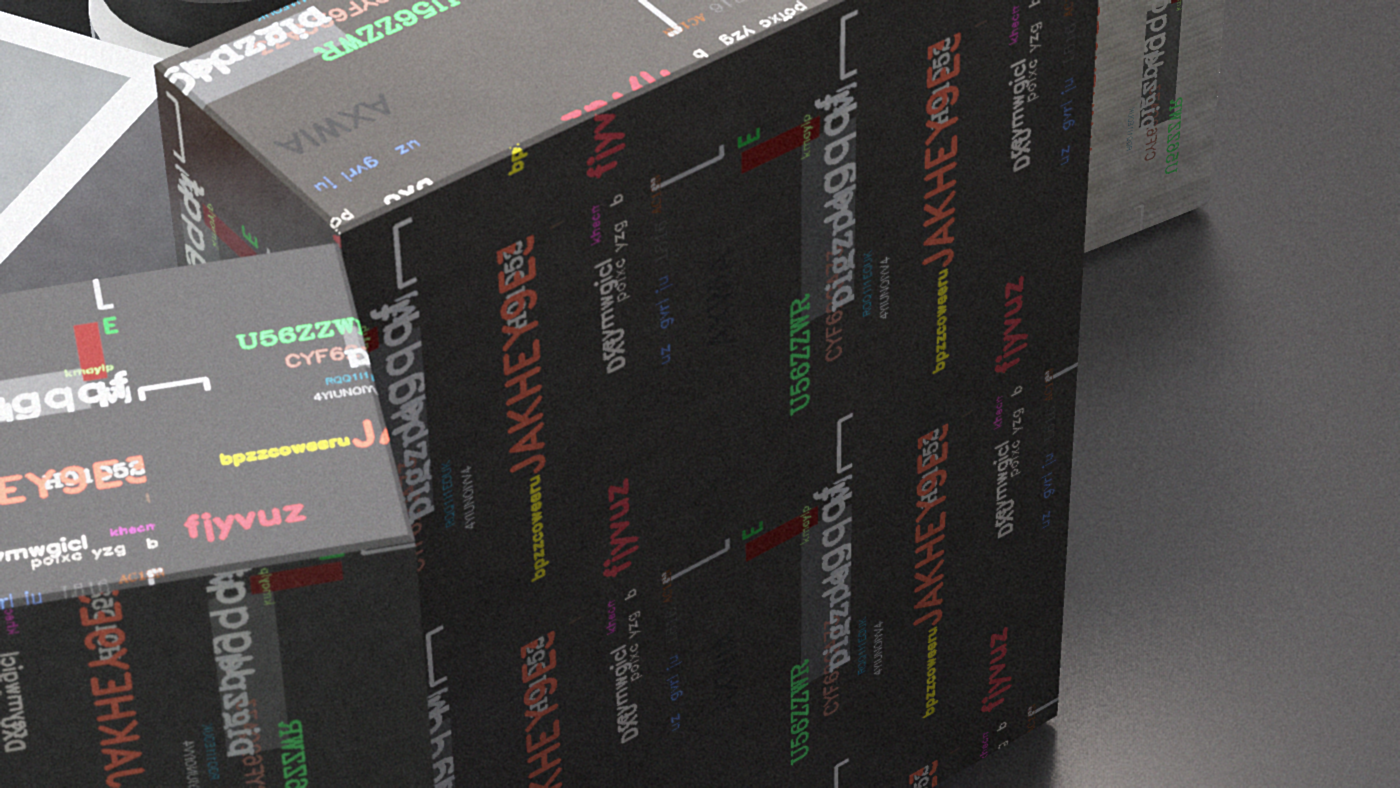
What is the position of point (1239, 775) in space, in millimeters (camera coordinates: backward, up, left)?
(-855, -77, -108)

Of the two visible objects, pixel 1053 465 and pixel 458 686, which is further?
pixel 1053 465

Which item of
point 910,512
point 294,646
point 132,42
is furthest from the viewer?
point 132,42

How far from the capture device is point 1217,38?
3.142 feet

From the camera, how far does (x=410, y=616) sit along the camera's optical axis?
2.008 ft

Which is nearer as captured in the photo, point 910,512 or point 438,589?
point 438,589

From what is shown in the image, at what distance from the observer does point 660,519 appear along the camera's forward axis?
0.750 metres

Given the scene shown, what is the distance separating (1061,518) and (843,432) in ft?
0.248

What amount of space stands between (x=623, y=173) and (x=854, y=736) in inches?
6.70

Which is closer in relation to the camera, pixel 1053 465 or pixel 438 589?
pixel 438 589

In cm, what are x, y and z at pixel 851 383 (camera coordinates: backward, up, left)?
(-76.3, 0.2, -2.7)

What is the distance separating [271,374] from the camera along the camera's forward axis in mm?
629

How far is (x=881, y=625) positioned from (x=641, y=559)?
0.243 feet

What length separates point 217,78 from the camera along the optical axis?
27.18 inches

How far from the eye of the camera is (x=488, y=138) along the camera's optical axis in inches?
26.67

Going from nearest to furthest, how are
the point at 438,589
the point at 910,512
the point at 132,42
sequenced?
1. the point at 438,589
2. the point at 910,512
3. the point at 132,42

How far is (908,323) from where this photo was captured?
764 mm

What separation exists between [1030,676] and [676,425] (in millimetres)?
142

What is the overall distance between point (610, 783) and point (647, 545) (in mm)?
55

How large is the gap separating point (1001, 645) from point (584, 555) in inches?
5.01

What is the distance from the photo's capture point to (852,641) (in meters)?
0.806

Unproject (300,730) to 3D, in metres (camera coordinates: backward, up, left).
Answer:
(-0.622, -0.049, 0.058)

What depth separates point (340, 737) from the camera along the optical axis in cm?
62.5
